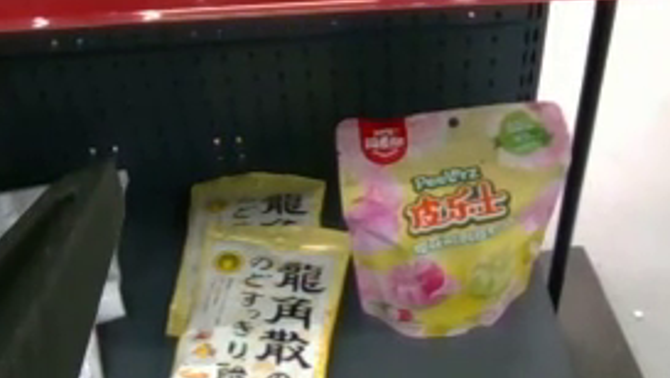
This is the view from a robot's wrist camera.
Where in the image can you see a pink-green bag? [447, 217]
